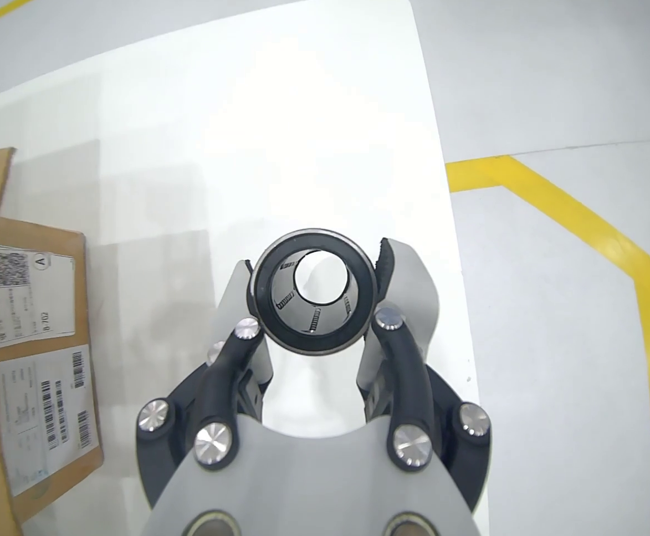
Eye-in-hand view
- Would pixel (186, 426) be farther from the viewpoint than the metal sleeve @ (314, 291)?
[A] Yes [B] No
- B
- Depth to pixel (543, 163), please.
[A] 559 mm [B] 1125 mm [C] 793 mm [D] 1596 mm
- C
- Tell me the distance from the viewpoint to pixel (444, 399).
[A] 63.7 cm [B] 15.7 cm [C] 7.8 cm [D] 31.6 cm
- C
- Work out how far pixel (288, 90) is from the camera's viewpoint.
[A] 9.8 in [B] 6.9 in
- A
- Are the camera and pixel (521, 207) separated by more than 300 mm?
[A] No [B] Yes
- B
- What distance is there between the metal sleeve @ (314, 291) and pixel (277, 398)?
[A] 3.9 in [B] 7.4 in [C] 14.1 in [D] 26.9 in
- A
